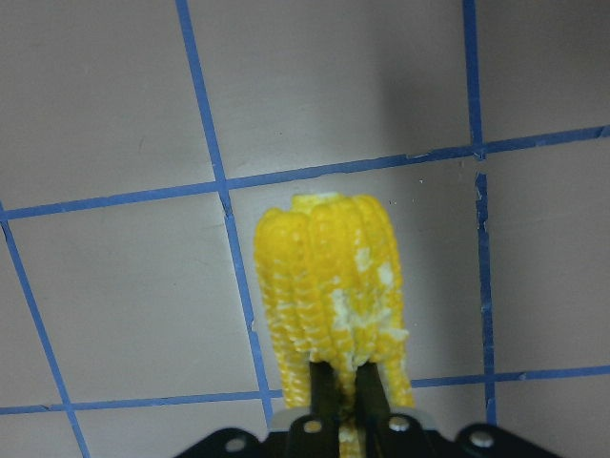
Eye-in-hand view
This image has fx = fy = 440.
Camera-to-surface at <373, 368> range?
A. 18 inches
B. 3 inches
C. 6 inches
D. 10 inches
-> C. 6 inches
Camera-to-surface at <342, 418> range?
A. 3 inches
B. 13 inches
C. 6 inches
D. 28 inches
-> C. 6 inches
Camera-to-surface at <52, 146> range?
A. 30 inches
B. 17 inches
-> B. 17 inches
